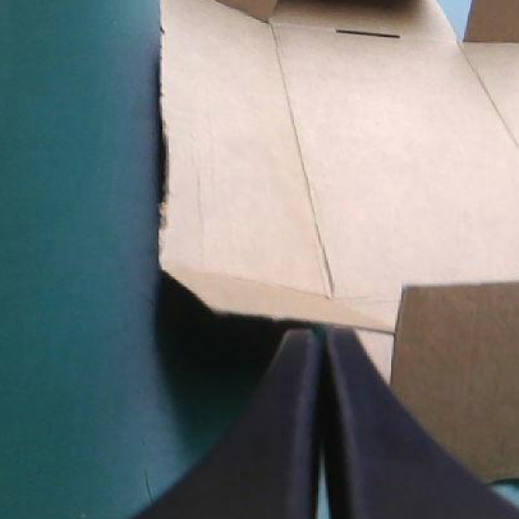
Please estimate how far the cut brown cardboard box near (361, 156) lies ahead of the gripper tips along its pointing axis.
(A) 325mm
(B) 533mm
A

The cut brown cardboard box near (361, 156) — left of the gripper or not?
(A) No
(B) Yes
A

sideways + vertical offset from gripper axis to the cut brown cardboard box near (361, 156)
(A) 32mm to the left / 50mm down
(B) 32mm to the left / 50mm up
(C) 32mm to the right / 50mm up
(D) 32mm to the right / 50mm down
D

